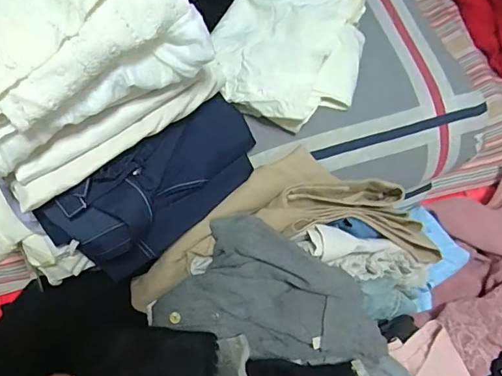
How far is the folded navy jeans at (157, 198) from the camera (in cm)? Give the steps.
Edge pixels: (56, 245), (246, 122)
Physical size: about 25.7 cm
Apparent size = sqrt((246 - 56)^2 + (245 - 122)^2) = 226 px
Focal length: about 470 px
Depth = focal length * physical size / apparent size = 470 * 25.7 / 226 = 53.4 cm
